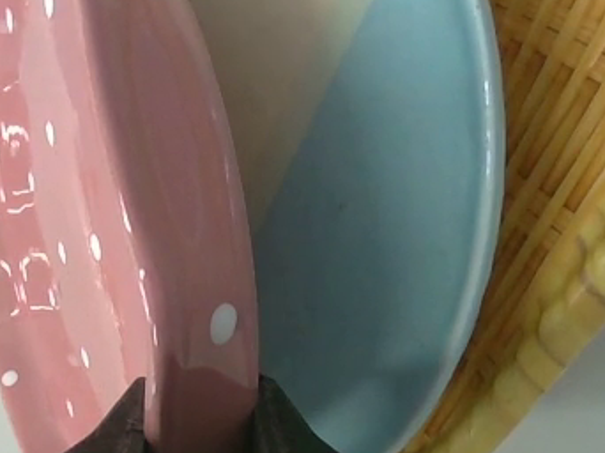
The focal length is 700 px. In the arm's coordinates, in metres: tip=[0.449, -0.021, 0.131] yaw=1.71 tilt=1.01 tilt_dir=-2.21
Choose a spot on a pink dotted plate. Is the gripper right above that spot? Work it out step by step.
Pink dotted plate: at (147, 308)
Going straight down, the gripper lands at: (297, 364)
Gap right in the picture ≈ 0.020 m (as if seen from straight overhead; perspective puts the point's pixel left of the landing spot)
Gap up in the picture ≈ 0.027 m
Picture right, in the arm's axes = (cos(yaw), sin(yaw)) = (cos(1.71), sin(1.71)) = (-0.139, 0.990)
Picture up, in the arm's axes = (-sin(yaw), cos(yaw)) = (-0.990, -0.139)
Move = gap right * picture right + gap up * picture up = 0.020 * (-0.139, 0.990) + 0.027 * (-0.990, -0.139) = (-0.030, 0.016) m
Goal = tip + move = (0.449, -0.021) + (-0.030, 0.016) = (0.419, -0.005) m
Length of the move = sqrt((-0.030)^2 + 0.016^2) = 0.034 m
Lined up (within 0.02 m)? 0.034 >= 0.02, so no
